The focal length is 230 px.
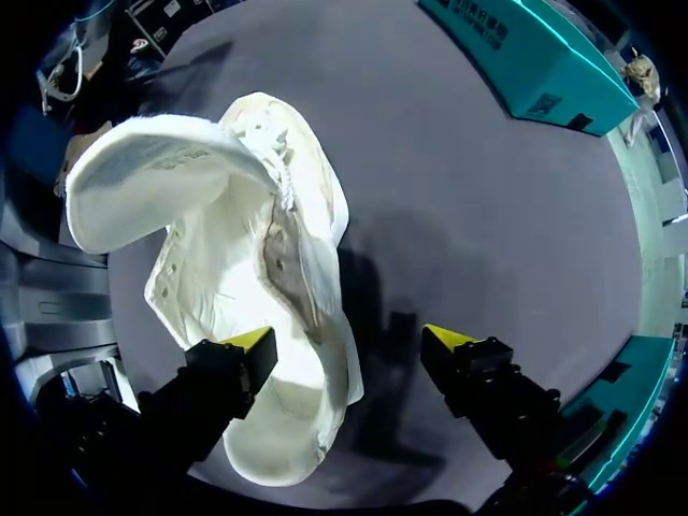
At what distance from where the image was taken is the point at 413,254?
18.5cm

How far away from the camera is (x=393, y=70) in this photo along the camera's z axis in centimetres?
21.5

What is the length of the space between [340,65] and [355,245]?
23.3cm

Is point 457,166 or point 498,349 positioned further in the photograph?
point 457,166

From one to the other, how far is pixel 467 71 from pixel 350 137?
209 millimetres

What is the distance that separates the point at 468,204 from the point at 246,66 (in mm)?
355

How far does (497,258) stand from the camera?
179mm

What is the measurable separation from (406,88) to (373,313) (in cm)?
24.2

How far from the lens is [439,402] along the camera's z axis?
0.536 feet

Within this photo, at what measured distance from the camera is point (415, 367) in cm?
17.1

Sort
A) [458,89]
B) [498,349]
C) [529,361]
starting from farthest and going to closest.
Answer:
[458,89], [529,361], [498,349]

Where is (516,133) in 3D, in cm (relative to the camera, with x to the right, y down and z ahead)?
(20.3, -13.7, 19.4)

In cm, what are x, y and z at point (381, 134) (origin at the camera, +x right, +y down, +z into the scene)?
(3.2, -10.9, 20.2)

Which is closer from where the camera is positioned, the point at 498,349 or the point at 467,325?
the point at 498,349

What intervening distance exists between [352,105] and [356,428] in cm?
32.4

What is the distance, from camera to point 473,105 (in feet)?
0.663

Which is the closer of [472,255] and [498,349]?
[498,349]

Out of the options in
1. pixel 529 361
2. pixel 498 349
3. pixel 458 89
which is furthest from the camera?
pixel 458 89

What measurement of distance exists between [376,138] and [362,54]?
15.4 centimetres

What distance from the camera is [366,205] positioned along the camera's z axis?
0.193 m

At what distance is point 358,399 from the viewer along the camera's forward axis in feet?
0.544

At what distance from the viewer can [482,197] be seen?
0.615 ft

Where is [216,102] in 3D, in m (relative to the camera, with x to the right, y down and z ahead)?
(-0.181, -0.199, 0.227)
